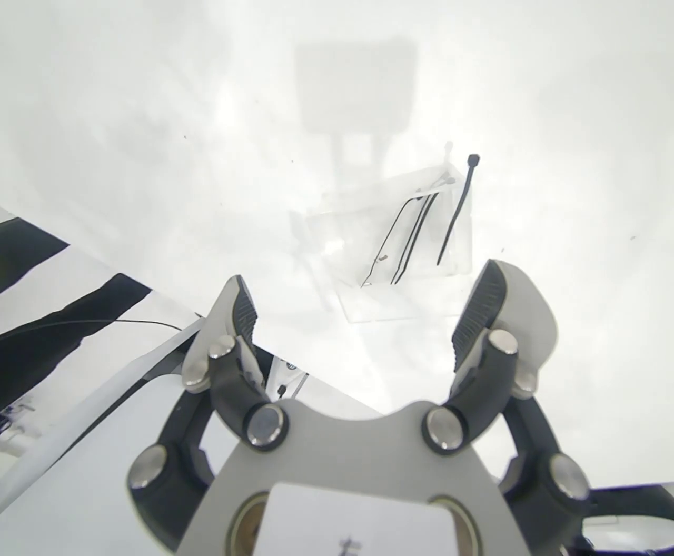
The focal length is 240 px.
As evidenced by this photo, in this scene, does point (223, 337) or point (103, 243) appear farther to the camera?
point (103, 243)

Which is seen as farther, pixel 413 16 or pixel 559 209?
pixel 559 209

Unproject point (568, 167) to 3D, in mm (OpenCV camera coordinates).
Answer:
(128, -56, 141)

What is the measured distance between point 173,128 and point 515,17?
0.695 ft

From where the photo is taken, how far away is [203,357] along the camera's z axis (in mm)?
82

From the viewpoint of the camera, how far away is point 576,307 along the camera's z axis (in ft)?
0.635

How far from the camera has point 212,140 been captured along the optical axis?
0.164 metres

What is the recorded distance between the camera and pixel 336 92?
13.8cm

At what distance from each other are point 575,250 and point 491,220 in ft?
0.214

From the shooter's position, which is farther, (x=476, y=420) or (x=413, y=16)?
(x=413, y=16)

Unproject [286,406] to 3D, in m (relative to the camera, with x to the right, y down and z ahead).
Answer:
(-0.019, 0.038, 0.061)

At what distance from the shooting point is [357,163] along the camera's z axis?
15.8 centimetres

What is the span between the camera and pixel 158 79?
149 mm

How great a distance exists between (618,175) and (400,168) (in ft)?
0.420

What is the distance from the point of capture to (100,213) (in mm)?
216

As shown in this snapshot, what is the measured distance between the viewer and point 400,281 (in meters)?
0.206

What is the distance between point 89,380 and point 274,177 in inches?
119.18

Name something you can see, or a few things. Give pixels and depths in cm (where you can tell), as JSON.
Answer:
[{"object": "clear plastic holder", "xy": [363, 210]}, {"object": "white table", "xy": [158, 131], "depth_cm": 16.7}, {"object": "clear tray", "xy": [347, 231]}, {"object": "black zip tie", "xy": [456, 212]}]
